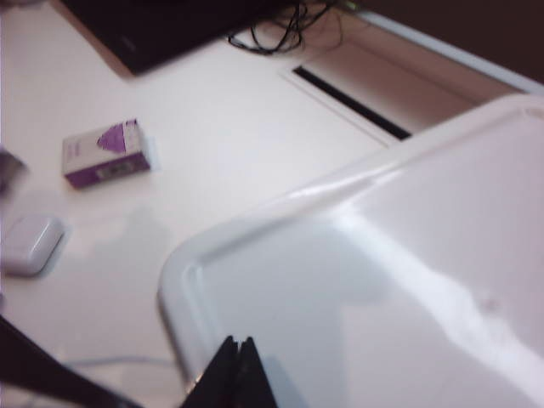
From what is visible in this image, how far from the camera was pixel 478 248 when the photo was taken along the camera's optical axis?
0.933 feet

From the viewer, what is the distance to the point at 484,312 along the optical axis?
10.13 inches

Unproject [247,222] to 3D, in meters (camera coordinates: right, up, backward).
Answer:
(-0.024, -0.016, -0.315)

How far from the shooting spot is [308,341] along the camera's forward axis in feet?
0.84

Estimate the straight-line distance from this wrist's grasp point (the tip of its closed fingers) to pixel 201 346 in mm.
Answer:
176

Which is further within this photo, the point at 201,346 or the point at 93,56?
the point at 93,56

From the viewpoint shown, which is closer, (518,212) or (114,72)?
(518,212)

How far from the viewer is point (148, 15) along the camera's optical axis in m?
0.55

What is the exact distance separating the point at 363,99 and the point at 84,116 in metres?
0.32

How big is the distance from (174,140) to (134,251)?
5.41 inches

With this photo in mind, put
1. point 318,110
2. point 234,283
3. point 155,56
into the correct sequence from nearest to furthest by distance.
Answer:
point 234,283 → point 318,110 → point 155,56

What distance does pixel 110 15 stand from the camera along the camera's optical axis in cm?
56.7

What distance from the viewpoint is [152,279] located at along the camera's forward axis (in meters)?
0.31

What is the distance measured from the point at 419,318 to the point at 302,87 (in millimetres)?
292

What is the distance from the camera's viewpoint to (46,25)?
62.4cm

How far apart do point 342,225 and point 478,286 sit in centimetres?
10.3

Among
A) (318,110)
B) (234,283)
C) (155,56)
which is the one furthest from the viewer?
(155,56)

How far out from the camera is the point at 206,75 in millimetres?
485

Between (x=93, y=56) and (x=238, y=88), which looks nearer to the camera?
(x=238, y=88)

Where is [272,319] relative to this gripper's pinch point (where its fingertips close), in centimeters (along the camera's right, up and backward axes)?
(0.6, -4.3, -17.0)

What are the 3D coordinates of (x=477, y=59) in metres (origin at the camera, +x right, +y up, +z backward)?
(0.221, 0.159, -0.429)

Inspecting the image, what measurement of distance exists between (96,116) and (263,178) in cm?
23.1

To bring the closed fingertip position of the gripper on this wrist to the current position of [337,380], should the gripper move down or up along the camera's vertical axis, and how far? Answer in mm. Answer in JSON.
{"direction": "down", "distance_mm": 72}

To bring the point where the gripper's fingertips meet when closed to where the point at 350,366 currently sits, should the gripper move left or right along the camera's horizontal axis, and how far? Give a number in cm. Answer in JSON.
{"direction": "right", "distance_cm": 5.5}

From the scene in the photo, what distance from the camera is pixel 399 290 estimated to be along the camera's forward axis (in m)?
0.27

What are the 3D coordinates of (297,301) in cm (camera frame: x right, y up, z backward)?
(1.4, -6.9, -27.2)

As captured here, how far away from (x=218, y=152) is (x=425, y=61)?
0.26 metres
